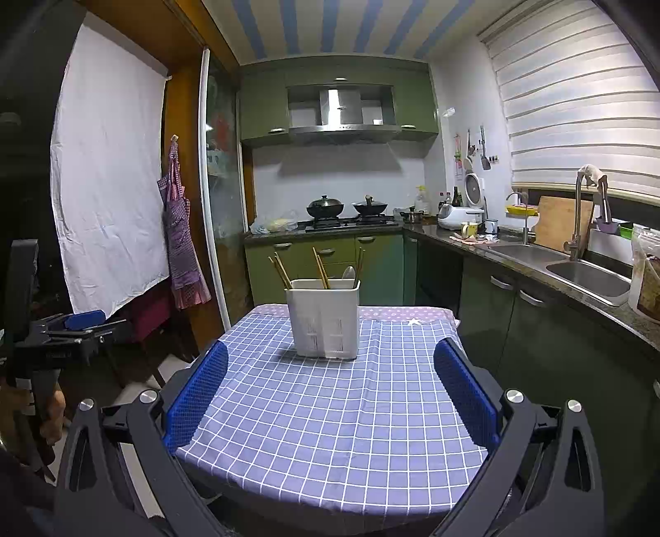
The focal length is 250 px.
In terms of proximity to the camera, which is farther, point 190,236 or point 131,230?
point 190,236

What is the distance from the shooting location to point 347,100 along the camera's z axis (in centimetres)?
191.5

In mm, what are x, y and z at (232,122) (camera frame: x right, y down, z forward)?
(-795, -1259, 1744)

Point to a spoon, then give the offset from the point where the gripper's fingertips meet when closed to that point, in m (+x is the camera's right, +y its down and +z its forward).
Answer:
(349, 276), offset (0.044, -0.030, 0.401)

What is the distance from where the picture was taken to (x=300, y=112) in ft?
7.17

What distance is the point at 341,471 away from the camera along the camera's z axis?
26.0 cm

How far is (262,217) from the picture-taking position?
2.22 meters

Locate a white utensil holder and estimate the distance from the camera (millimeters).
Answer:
[324,316], 498 millimeters

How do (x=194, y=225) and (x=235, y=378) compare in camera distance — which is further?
(x=194, y=225)

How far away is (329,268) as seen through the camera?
206.3 centimetres

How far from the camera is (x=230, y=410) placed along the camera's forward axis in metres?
0.38

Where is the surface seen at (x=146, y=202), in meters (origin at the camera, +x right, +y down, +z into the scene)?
(-1.013, -0.395, 1.122)

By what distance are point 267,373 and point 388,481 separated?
1.079 ft

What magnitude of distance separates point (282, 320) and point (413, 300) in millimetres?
1449

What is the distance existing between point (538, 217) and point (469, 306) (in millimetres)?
737

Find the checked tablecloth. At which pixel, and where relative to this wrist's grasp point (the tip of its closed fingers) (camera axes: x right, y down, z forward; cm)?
(330, 397), offset (0.5, 18.3, 28.4)

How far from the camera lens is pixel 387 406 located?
0.38 metres

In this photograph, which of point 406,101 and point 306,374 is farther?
point 406,101

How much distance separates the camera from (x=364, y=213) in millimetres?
2175

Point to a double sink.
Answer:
(578,273)

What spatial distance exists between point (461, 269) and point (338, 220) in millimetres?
1255
